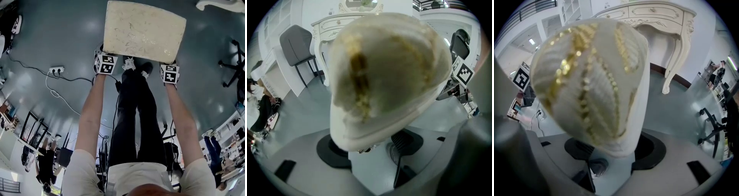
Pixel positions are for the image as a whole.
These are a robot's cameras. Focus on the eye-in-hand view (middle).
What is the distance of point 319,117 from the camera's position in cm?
39.0

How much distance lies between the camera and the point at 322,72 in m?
0.881

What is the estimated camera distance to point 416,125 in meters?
0.391

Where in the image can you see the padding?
[388,73]

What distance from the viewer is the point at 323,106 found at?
18.34 inches

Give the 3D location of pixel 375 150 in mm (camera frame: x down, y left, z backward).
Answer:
(302, -24, -266)

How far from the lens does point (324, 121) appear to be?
0.377 metres

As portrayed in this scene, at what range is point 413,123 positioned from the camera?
1.307ft

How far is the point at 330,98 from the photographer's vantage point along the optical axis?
0.531 m

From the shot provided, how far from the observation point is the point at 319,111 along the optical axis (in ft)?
1.393
